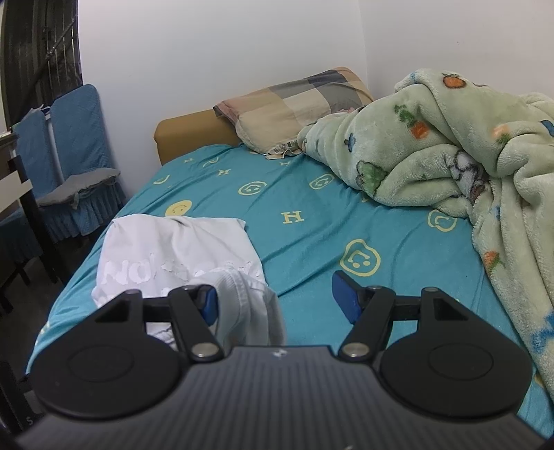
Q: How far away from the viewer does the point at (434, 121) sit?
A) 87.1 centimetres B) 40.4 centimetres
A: B) 40.4 centimetres
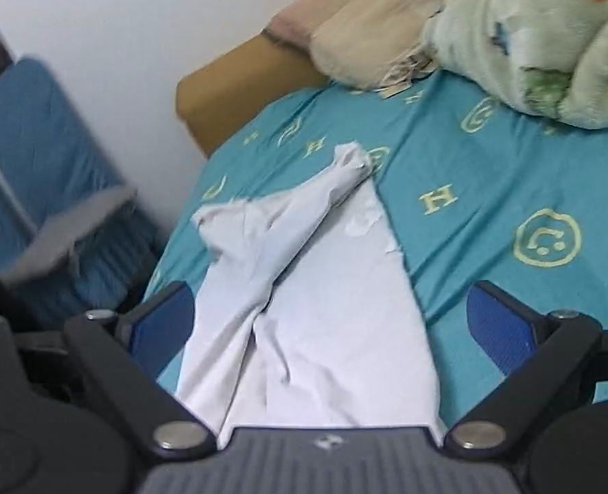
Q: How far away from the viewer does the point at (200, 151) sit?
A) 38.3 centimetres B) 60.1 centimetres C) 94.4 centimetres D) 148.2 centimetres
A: D) 148.2 centimetres
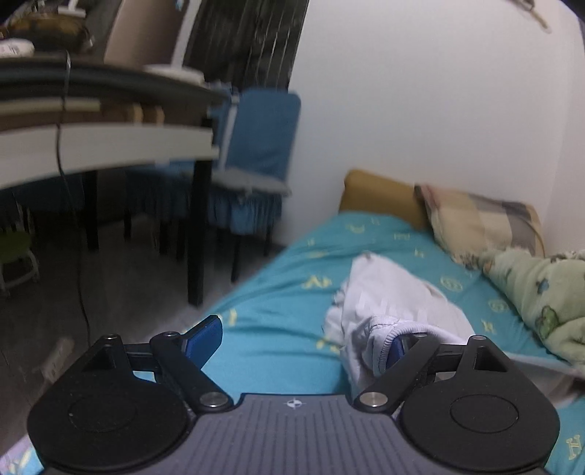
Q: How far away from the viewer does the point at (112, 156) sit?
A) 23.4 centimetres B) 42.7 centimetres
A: B) 42.7 centimetres
